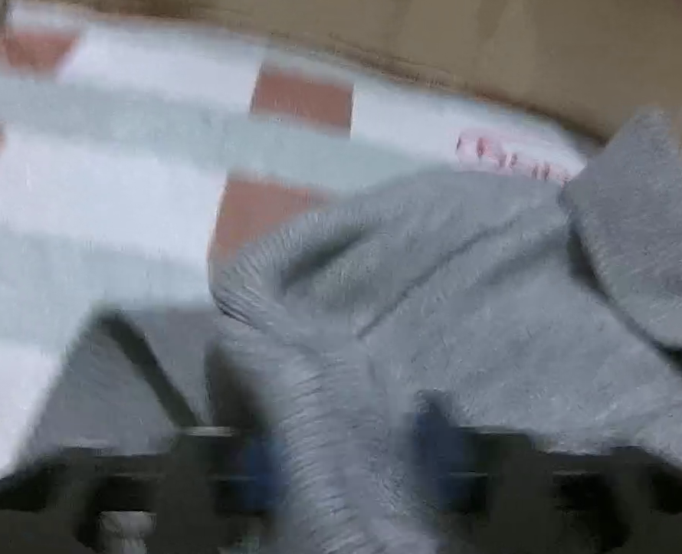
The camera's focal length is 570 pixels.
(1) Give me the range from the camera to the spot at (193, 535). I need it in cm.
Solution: About 6.9 cm from the camera.
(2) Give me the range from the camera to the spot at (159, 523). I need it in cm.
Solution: About 7.1 cm from the camera.
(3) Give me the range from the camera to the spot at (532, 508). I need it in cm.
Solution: About 7.5 cm from the camera.
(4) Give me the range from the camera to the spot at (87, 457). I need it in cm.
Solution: About 8.8 cm from the camera.
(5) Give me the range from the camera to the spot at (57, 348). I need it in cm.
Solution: About 20.8 cm from the camera.
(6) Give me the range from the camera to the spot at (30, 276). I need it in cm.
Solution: About 22.5 cm from the camera.
